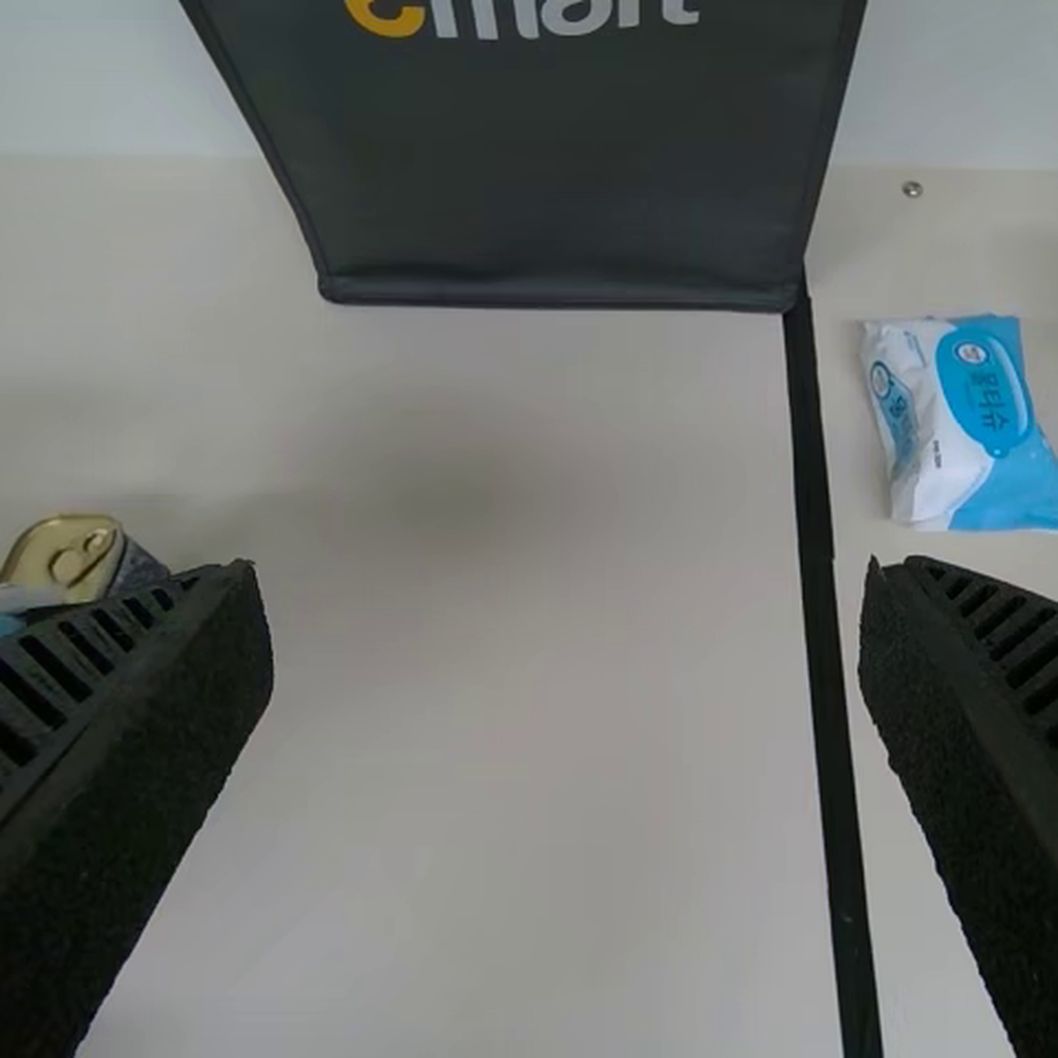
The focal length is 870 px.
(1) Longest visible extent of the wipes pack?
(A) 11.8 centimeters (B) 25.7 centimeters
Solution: (A)
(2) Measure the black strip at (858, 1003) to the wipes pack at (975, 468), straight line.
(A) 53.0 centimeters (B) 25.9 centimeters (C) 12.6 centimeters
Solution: (B)
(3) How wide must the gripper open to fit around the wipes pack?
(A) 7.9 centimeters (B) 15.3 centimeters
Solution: (A)
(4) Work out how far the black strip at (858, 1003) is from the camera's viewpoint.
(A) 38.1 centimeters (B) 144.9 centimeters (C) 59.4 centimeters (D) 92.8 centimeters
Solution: (A)
